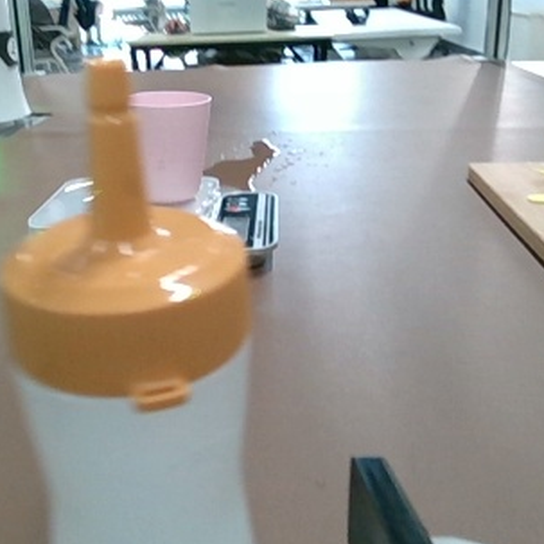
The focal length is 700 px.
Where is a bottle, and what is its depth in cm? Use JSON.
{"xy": [128, 295], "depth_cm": 12.4}
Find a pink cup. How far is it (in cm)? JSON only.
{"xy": [171, 115], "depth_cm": 54.0}
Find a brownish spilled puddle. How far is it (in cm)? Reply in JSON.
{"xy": [236, 173], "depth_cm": 79.7}
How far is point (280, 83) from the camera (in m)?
1.437
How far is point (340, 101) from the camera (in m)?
1.224
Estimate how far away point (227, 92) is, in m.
1.361
